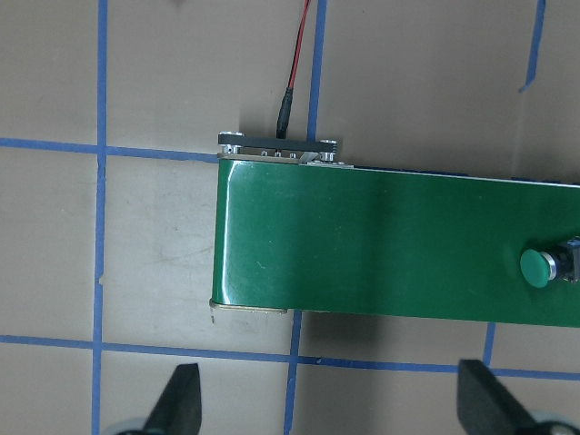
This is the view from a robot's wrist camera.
Of the point at (163, 334) and the point at (559, 291), nearest the camera position is the point at (559, 291).
The range from the camera to the point at (20, 403) is 20.8 inches.
Of the point at (305, 164) and the point at (276, 396), nearest the camera position is the point at (305, 164).
In camera coordinates, the point at (195, 52) has a depth of 18.6 inches.
A string stretched from the point at (163, 334) to the point at (20, 403) would measure 8.1 inches.
The estimated distance from the point at (276, 396) to the point at (305, 164) is 11.8 inches.
Looking through the camera, the point at (263, 359) is about 20.5 inches away.
Measured point to point, the point at (195, 52) and the point at (263, 359) are 14.6 inches apart.
